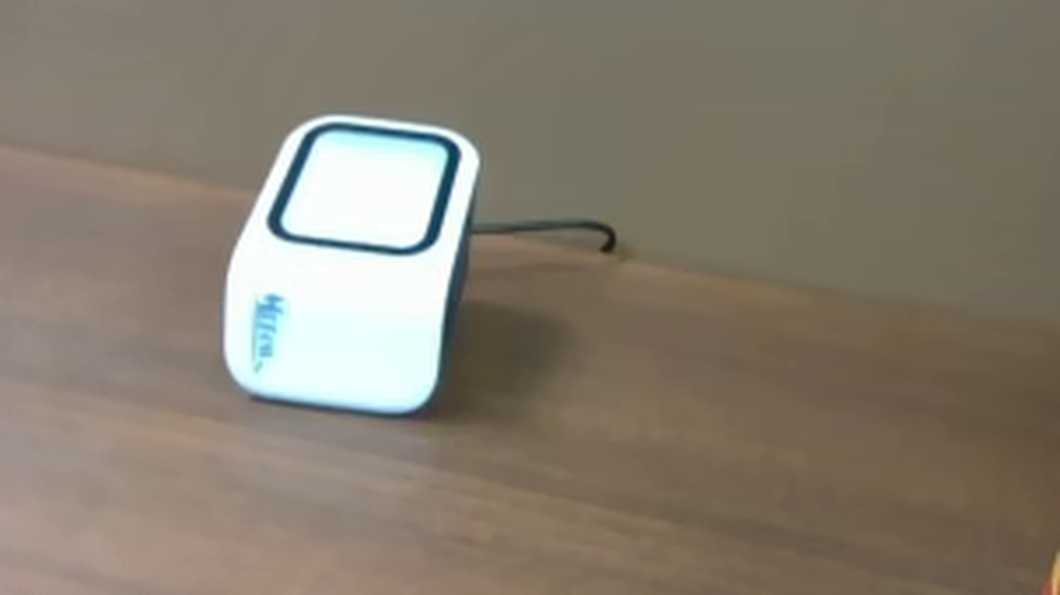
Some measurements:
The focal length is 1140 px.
<question>How much jaw opening does the white barcode scanner require, in mm? Number only.</question>
<answer>93</answer>
